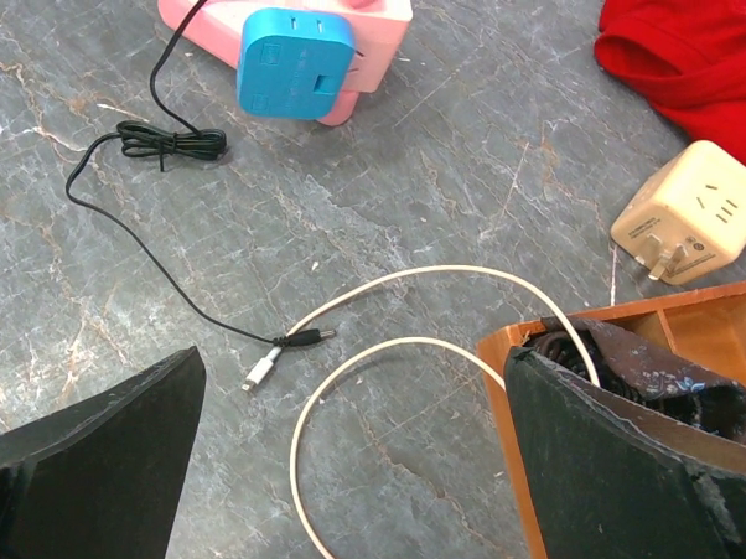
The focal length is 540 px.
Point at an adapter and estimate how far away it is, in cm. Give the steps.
Pixel: (695, 211)
Edges: (649, 274), (736, 159)
Span in the image = √((736 - 649)² + (274 - 159)²) = 144 px
Real span ≈ 7.9 cm
Distance from the camera = focal length × real span / span in the image = 540 × 7.9 / 144 = 29.6 cm
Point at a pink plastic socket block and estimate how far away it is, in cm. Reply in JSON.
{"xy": [382, 34], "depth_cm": 28.0}
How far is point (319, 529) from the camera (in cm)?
27.8
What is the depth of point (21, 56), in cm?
33.6
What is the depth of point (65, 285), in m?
0.298
